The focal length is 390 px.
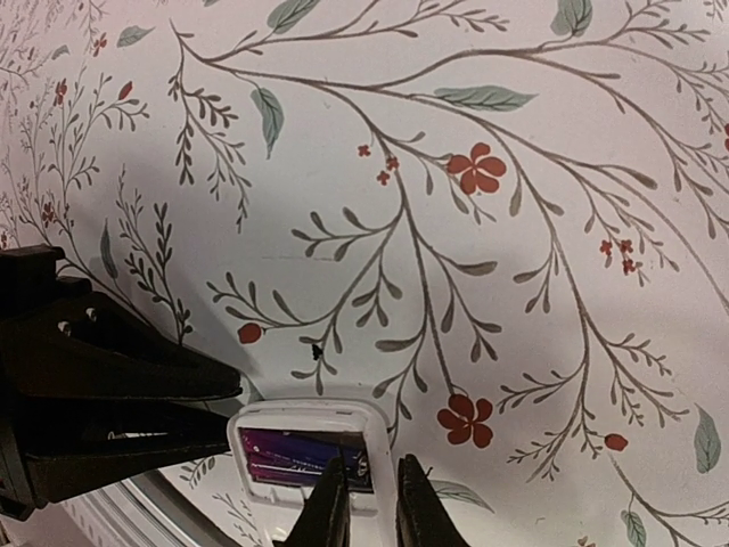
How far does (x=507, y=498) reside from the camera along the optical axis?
10.5 cm

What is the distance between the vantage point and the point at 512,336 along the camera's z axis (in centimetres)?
10.3

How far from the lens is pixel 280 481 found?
11.4cm

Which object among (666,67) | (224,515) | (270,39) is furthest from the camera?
(224,515)

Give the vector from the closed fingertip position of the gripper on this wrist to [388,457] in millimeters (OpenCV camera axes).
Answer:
(6, 5, 17)

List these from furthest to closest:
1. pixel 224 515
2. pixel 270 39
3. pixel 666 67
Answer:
pixel 224 515, pixel 270 39, pixel 666 67

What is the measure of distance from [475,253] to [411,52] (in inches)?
2.54

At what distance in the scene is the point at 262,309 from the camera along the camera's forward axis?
0.13 metres

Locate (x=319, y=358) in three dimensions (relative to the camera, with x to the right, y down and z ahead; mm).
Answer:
(-15, 28, 123)

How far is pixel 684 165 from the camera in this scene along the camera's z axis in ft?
0.27

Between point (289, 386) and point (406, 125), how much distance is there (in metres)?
0.09

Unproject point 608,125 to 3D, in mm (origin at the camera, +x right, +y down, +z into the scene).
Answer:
(68, -41, 90)

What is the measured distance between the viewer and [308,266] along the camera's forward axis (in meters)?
0.12

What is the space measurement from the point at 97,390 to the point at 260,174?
0.09 metres

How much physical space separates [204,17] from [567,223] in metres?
0.16

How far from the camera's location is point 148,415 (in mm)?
132

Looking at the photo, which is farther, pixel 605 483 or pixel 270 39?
pixel 270 39

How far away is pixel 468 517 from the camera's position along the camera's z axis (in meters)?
0.11

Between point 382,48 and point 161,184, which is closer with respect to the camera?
point 382,48

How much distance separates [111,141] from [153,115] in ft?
0.11

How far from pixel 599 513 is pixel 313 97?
16.8cm

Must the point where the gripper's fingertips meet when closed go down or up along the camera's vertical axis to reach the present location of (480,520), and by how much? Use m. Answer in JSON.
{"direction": "down", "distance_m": 0.031}

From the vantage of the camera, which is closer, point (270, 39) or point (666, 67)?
point (666, 67)

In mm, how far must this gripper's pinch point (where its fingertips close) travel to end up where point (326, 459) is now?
20

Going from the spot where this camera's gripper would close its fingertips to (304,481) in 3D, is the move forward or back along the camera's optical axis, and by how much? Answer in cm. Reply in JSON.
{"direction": "forward", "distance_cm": 1.8}

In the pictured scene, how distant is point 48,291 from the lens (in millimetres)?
120

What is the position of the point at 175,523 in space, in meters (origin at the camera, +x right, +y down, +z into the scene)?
(-0.101, 0.134, 0.159)
